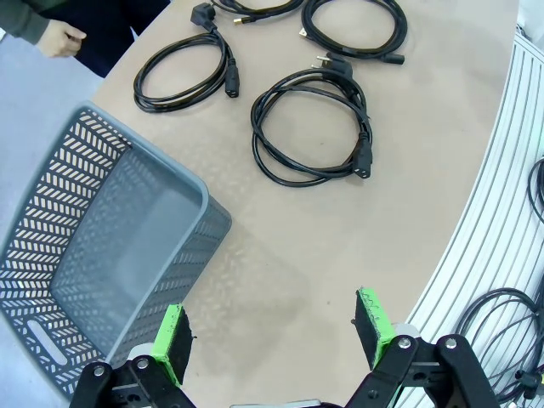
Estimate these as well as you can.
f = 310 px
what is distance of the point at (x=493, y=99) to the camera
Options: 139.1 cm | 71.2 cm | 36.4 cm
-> 36.4 cm
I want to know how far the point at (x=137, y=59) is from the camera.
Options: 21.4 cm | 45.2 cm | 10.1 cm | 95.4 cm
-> 45.2 cm
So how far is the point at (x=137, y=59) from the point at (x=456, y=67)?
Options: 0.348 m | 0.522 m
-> 0.522 m
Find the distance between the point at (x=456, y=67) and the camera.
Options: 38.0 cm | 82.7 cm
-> 38.0 cm
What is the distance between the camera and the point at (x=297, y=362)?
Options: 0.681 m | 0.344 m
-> 0.344 m
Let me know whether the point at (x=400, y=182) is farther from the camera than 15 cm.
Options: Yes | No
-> Yes
